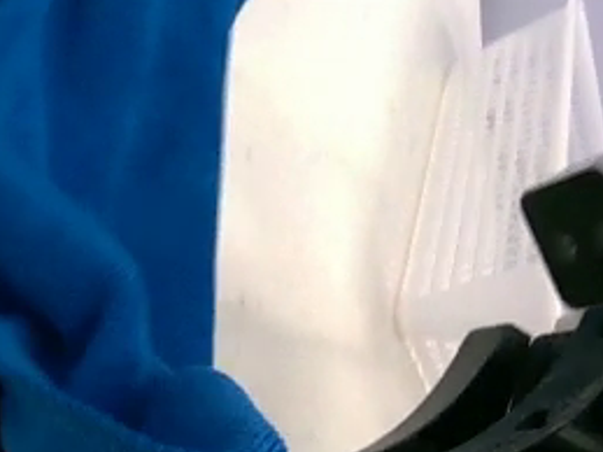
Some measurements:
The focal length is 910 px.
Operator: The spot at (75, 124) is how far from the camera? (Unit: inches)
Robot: About 10.4 inches
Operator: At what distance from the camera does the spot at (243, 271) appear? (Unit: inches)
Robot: About 14.9 inches
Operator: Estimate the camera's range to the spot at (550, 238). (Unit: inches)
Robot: About 11.0 inches
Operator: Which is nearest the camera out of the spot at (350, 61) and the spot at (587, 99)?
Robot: The spot at (350, 61)
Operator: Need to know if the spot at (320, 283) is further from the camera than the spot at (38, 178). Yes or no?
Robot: Yes
